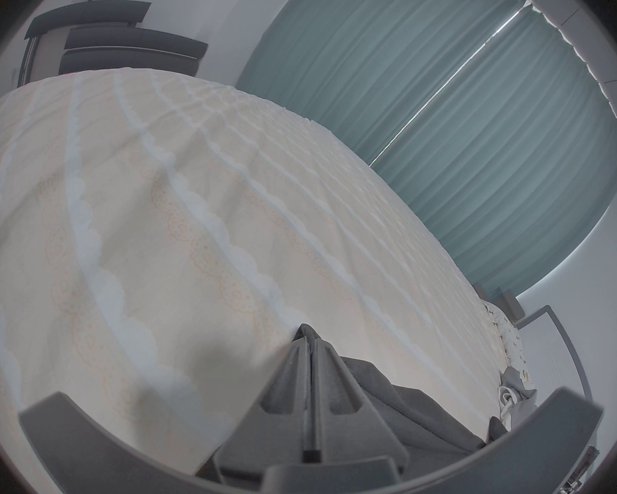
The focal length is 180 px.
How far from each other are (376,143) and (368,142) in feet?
0.177

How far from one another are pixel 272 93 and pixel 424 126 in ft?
4.234

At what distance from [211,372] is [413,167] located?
1.433 m

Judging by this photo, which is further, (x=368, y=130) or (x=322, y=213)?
(x=368, y=130)

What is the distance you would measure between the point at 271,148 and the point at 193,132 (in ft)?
0.430

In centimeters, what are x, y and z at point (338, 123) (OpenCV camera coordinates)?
(22.4, -92.7, 120.8)

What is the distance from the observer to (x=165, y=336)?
6.7 centimetres

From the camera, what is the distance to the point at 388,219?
0.430 m

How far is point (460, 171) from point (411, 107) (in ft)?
1.777

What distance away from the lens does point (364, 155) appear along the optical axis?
1221mm

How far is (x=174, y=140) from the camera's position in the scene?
14.8cm

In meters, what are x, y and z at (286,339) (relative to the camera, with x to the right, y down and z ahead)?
(-0.014, 0.057, 0.104)

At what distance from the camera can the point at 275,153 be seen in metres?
0.272

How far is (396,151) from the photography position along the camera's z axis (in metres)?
1.112

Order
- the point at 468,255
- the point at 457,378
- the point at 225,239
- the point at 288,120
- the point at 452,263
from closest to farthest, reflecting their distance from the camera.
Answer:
the point at 225,239
the point at 457,378
the point at 288,120
the point at 452,263
the point at 468,255

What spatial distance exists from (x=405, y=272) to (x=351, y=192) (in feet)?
0.651

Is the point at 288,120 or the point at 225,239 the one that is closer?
the point at 225,239

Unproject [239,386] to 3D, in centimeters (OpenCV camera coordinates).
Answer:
(-3.4, 6.9, 7.2)

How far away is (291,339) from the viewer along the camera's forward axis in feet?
0.347

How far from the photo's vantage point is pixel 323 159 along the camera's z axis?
42.5 cm

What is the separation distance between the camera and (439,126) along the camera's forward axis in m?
0.908

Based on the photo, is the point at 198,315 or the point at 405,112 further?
the point at 405,112

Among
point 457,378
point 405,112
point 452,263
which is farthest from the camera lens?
point 405,112
